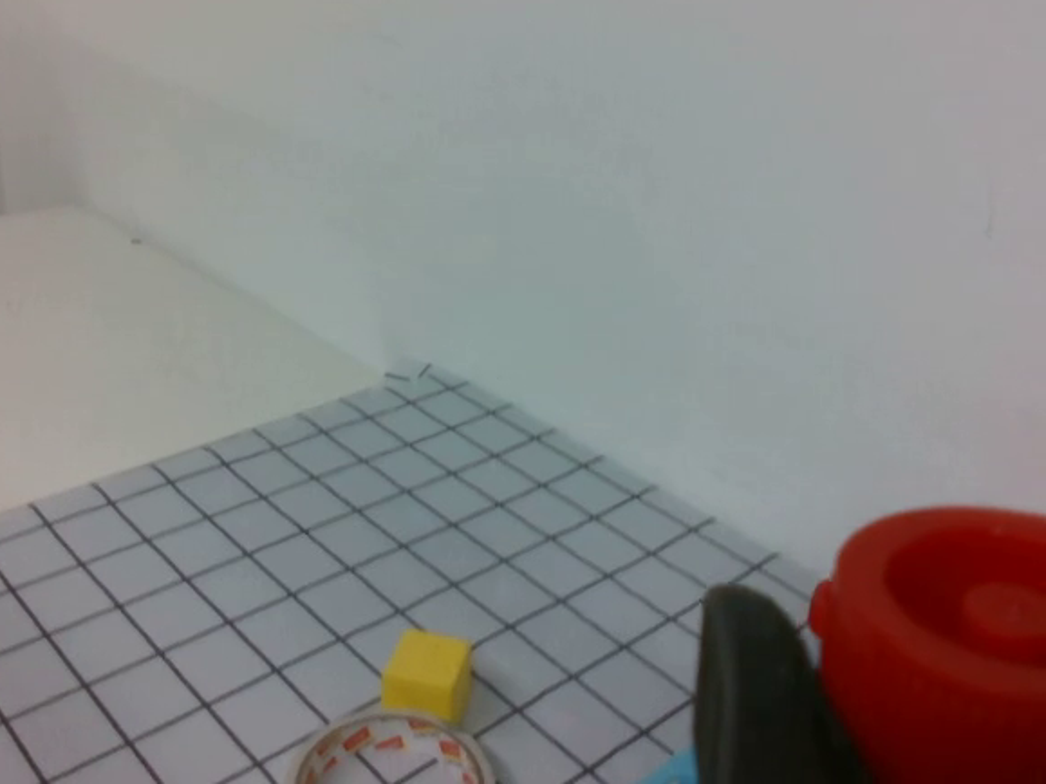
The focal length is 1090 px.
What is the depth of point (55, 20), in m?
1.184
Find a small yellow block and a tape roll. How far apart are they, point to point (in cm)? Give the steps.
Small yellow block: pixel (429, 667), depth ≈ 52.3 cm
Tape roll: pixel (378, 730), depth ≈ 51.8 cm
Difference in the image plane ≈ 3.7 cm
Depth difference = 52.3 − 51.8 = 0.5 cm
Straight-line distance = √(difference in the image plane² + depth difference²) = √(3.7² + 0.5²) = 3.7 cm
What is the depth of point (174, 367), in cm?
90.2
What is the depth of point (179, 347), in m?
0.942
